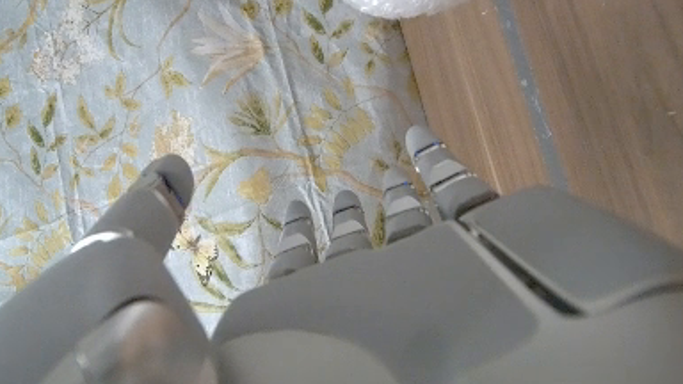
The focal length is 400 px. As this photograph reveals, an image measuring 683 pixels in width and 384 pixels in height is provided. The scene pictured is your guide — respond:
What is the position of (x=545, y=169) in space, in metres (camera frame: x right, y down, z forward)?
(0.136, -0.015, 0.292)

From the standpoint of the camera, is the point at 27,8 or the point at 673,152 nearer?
the point at 673,152

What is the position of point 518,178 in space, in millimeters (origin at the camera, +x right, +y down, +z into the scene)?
(136, -11, 335)

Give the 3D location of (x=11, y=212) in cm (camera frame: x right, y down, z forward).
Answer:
(-46.9, 2.8, 50.7)

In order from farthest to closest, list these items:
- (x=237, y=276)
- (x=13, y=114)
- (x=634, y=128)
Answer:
1. (x=13, y=114)
2. (x=237, y=276)
3. (x=634, y=128)

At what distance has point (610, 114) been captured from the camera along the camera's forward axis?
216 mm

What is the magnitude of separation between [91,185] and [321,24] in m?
0.375

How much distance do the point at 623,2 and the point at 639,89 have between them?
0.119ft

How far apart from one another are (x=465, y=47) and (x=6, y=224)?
0.622 metres

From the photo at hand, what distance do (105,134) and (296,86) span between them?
0.275 metres

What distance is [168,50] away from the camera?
502mm

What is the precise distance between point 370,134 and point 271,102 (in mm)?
131

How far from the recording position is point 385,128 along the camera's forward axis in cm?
50.0

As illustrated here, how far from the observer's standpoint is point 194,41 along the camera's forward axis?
0.502 meters

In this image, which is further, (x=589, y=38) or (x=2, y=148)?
(x=2, y=148)

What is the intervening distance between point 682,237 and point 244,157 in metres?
0.393

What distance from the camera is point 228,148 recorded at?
48.2 centimetres

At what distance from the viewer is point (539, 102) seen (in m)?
0.273

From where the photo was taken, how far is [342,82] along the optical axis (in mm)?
505

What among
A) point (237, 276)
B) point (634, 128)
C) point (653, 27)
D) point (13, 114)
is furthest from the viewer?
point (13, 114)

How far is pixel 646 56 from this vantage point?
0.609 feet

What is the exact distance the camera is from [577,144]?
0.820ft

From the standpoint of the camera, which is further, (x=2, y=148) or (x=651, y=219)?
(x=2, y=148)
